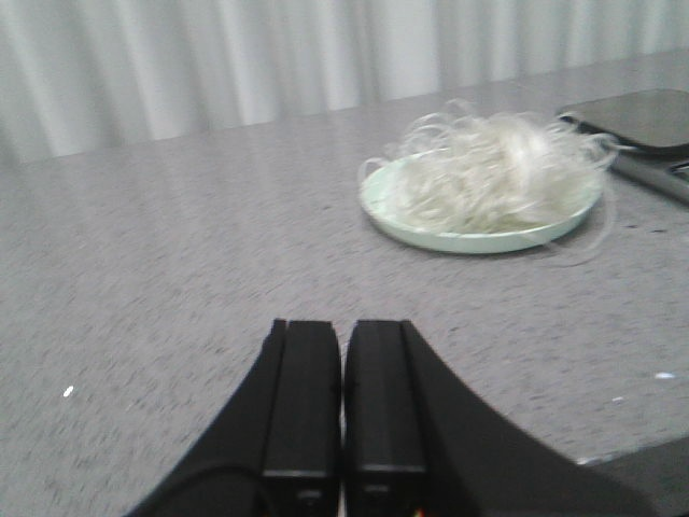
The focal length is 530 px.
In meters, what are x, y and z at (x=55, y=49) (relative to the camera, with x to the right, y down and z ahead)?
(-0.369, -0.236, 0.678)

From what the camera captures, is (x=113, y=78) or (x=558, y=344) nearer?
(x=558, y=344)

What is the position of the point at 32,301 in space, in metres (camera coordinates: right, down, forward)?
(-0.227, 0.048, 0.386)

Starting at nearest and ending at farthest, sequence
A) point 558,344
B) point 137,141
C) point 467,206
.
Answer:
point 558,344
point 467,206
point 137,141

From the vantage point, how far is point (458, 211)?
0.36 metres

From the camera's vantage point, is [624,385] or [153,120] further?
[153,120]

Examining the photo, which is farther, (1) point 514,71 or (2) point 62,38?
(1) point 514,71

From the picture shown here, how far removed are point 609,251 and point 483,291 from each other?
0.10 m

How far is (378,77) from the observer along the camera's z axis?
2.669 ft

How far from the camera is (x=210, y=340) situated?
31.7cm

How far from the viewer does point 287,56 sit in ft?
2.49

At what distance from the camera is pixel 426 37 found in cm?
77.3

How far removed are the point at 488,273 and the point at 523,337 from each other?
68 mm

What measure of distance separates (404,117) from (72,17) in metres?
0.44

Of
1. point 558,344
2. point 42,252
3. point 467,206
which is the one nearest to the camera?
point 558,344

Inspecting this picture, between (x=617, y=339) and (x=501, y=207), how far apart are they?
0.360 ft

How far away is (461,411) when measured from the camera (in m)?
0.08

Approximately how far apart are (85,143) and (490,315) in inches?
25.16

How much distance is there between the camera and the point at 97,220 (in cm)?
50.9

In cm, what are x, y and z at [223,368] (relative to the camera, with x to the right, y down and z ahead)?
(-6.7, 7.4, 29.3)

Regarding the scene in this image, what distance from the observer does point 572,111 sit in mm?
516

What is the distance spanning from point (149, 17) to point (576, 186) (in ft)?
1.89

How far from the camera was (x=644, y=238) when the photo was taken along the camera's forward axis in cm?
36.3
